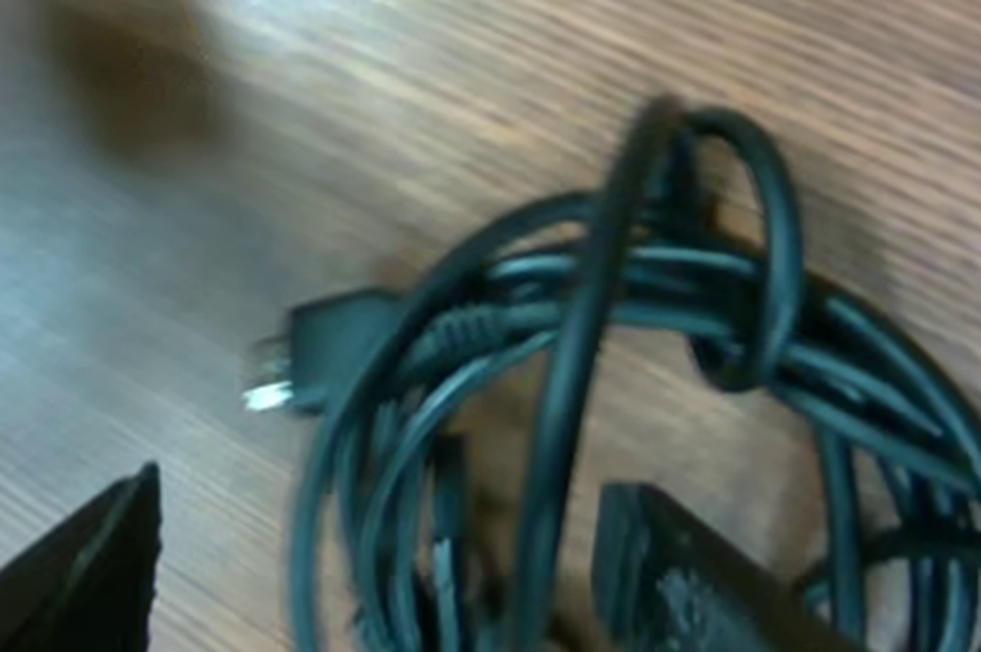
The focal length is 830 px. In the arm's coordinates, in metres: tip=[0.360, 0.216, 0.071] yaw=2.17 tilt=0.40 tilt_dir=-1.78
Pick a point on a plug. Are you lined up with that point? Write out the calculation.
Plug: at (304, 362)
Going straight down, the gripper lands at: (479, 364)
Gap right in the picture: about -0.035 m
Gap up in the picture: about -0.005 m
Picture right, in the arm's axes = (cos(yaw), sin(yaw)) = (cos(2.17), sin(2.17)) = (-0.564, 0.826)
Picture up, in the arm's axes = (-sin(yaw), cos(yaw)) = (-0.826, -0.564)
Move = gap right * picture right + gap up * picture up = -0.035 * (-0.564, 0.826) + (-0.005) * (-0.826, -0.564) = (0.024, -0.026) m
Target = tip + move = (0.360, 0.216) + (0.024, -0.026) = (0.384, 0.190) m
Length of the move = sqrt(0.024^2 + (-0.026)^2) = 0.035 m
Lined up (within 0.02 m)? 0.035 >= 0.02, so no
